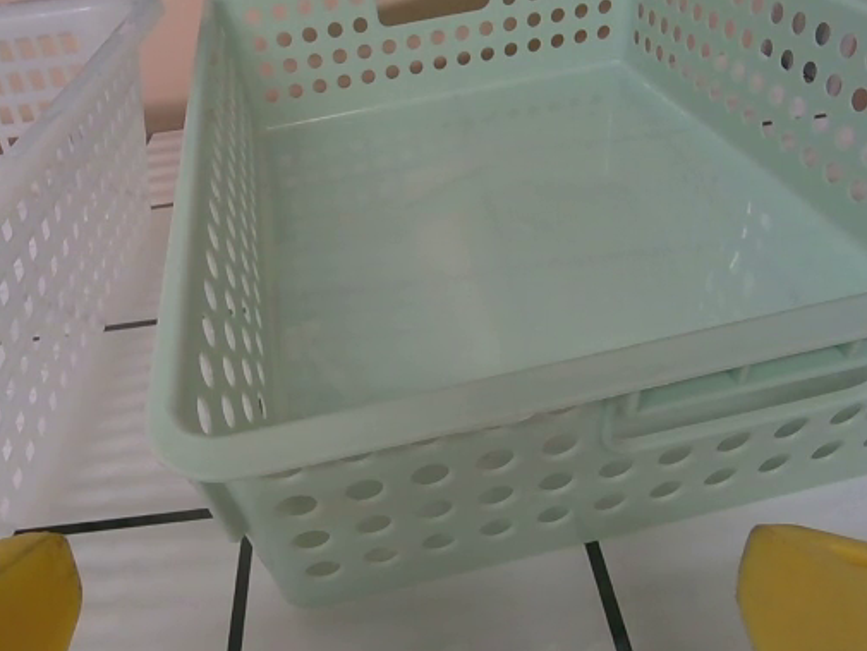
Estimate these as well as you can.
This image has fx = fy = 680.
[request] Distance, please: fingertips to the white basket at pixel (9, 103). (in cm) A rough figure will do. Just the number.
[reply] 35
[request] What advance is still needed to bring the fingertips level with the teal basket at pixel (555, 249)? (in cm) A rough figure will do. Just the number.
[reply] 20
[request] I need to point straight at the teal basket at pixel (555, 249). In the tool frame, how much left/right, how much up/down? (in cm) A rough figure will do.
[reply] right: 7, down: 3
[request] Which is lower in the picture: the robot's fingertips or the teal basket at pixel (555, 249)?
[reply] the robot's fingertips
